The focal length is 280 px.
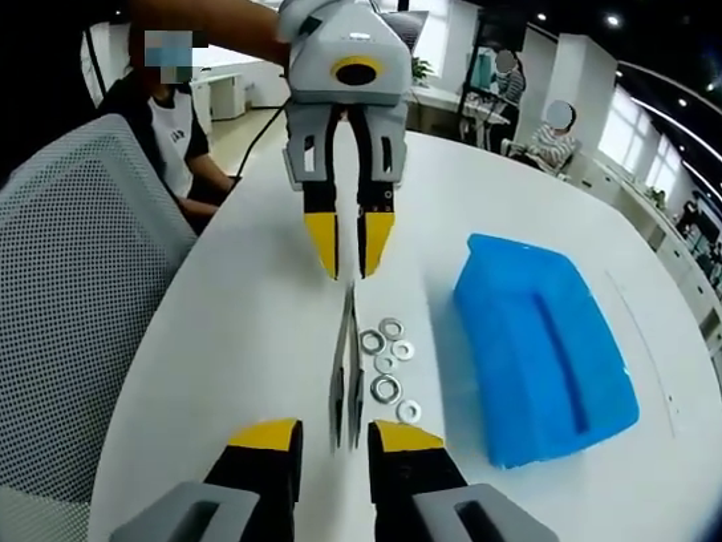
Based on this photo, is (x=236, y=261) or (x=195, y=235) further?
(x=195, y=235)

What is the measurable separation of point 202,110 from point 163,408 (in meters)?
3.54

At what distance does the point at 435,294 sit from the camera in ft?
0.75

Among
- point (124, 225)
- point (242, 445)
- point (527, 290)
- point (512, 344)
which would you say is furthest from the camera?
point (527, 290)

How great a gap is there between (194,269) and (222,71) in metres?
4.72

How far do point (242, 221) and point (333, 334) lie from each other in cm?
16.2

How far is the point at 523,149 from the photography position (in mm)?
1845

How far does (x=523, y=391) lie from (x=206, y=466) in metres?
0.17

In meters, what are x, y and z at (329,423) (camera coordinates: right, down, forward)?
(-0.017, 0.085, 0.140)

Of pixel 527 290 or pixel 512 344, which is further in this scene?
pixel 527 290

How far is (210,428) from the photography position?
0.12 m

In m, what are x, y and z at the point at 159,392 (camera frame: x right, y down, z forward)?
(-0.125, 0.074, 0.129)

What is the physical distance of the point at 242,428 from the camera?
0.420 ft

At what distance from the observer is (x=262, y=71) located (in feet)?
10.77

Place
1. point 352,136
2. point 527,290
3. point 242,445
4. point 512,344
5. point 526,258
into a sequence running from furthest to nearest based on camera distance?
point 352,136 → point 527,290 → point 526,258 → point 512,344 → point 242,445

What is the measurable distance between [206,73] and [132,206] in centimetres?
455.5

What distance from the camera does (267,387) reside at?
150 mm

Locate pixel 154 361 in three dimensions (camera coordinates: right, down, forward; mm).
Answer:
(-138, 58, 143)

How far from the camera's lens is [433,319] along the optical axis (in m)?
0.21

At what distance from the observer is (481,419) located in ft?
0.50

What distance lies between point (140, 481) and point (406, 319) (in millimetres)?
213

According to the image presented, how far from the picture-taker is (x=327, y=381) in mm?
159

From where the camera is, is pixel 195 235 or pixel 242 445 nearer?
pixel 242 445
